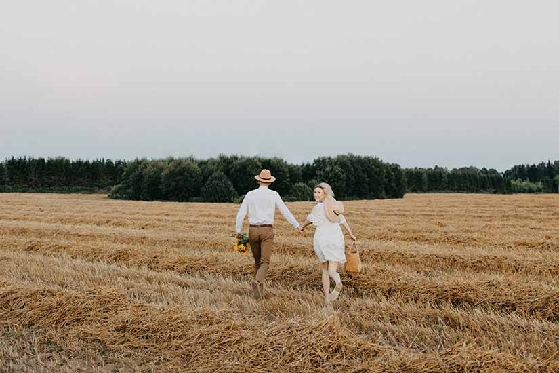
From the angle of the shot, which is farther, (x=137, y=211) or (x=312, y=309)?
(x=137, y=211)

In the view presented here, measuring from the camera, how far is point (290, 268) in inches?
301

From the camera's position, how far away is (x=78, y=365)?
160 inches

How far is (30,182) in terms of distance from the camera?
49719 mm

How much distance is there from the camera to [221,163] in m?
44.7

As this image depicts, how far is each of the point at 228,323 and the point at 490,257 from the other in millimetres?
6260

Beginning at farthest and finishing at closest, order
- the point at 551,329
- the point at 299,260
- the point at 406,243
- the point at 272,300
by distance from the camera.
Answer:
the point at 406,243
the point at 299,260
the point at 272,300
the point at 551,329

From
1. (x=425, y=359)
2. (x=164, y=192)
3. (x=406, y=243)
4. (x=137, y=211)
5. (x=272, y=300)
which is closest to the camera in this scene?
(x=425, y=359)

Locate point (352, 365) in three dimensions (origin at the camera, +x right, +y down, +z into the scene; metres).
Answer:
(0.68, 1.68, 3.84)

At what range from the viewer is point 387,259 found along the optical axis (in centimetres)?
894

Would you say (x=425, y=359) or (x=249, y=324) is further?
(x=249, y=324)

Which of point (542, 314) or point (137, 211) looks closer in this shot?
point (542, 314)

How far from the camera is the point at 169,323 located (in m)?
4.80

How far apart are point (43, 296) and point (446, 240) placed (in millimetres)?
9709

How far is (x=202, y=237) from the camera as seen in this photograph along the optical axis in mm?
11797

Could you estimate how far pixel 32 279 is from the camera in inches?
282

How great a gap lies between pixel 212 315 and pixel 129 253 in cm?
522

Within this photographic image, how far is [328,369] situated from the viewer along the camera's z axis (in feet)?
12.6

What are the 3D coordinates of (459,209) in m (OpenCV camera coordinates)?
(9.02, 1.17, 20.50)

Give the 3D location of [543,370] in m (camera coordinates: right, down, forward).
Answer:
(2.42, 1.69, 3.75)

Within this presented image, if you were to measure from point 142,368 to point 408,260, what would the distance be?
631cm

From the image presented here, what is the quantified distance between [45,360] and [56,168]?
52801mm

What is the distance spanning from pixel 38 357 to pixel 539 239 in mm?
11278
